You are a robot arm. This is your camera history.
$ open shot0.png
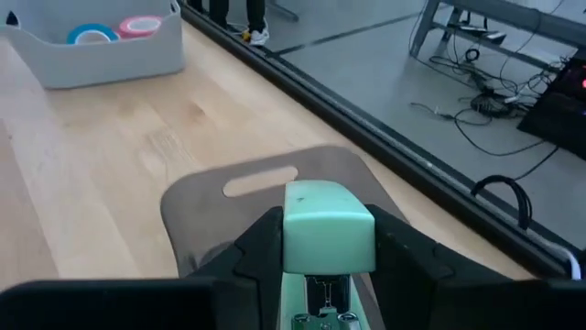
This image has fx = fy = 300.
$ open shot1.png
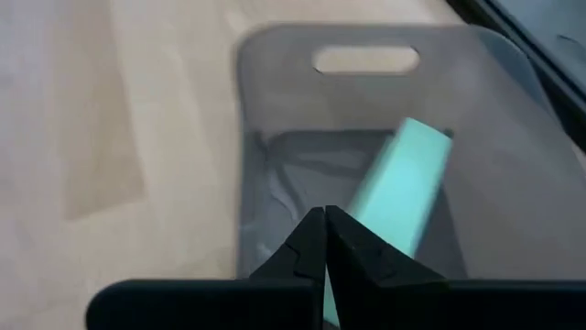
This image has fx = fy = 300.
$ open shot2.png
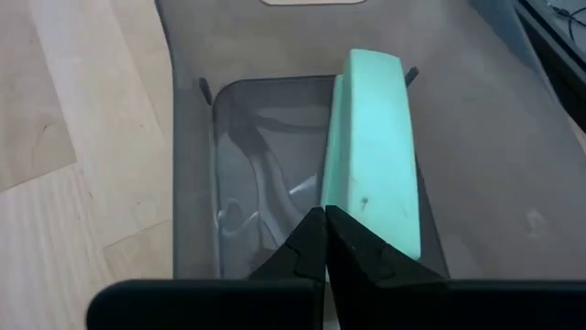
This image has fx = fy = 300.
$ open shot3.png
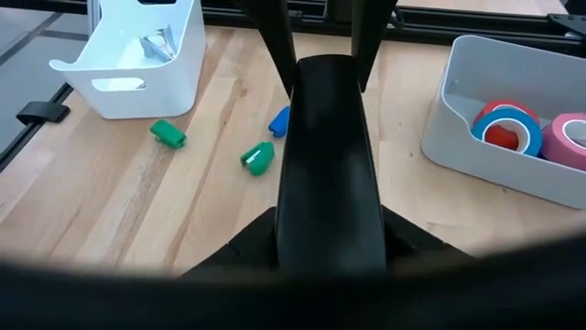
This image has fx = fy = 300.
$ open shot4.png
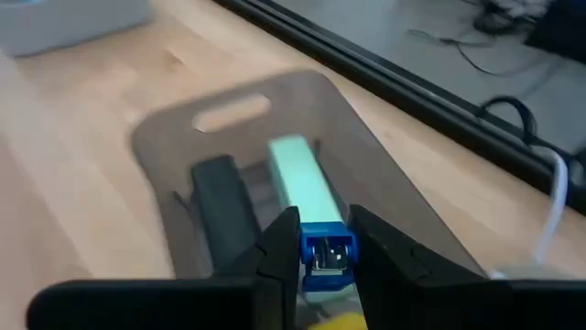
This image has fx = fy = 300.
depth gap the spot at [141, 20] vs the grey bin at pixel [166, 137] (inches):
7.8
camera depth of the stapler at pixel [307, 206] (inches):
7.2
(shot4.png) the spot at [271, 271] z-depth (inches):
2.4
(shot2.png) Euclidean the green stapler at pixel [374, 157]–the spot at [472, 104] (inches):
4.9
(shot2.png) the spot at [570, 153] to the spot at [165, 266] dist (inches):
10.0
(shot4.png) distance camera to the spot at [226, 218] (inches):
6.9
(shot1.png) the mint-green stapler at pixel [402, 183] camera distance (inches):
5.6
